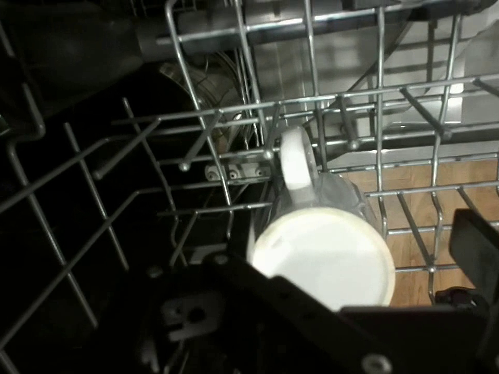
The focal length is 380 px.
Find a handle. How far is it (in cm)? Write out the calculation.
Location: (296, 154)
Edge pixels: (290, 127), (305, 202)
Span in the image = sqrt((305 - 290)^2 + (202 - 127)^2) = 76 px
Physical span ≈ 4.5 cm
Depth = focal length * physical span / span in the image = 380 * 4.5 / 76 = 22.5 cm
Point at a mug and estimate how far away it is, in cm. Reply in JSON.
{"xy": [319, 247], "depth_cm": 19.9}
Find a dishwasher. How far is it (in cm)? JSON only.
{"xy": [451, 78], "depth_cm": 24.0}
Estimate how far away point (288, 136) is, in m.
0.22
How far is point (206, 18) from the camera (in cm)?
23.2
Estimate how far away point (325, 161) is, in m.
0.29
